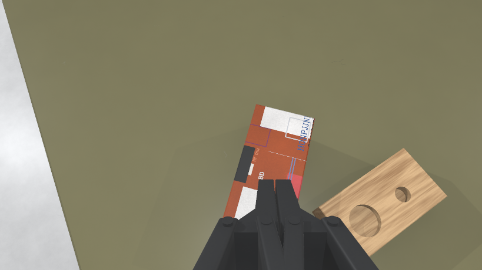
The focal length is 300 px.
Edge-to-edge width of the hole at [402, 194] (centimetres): 1
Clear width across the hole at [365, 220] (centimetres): 2
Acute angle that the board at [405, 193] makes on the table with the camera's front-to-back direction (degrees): 56
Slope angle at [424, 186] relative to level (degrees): 0
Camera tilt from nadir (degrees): 24
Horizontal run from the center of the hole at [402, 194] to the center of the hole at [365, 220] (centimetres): 3
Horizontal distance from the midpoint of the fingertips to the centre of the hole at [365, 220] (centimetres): 6
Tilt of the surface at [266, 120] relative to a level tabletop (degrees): 0
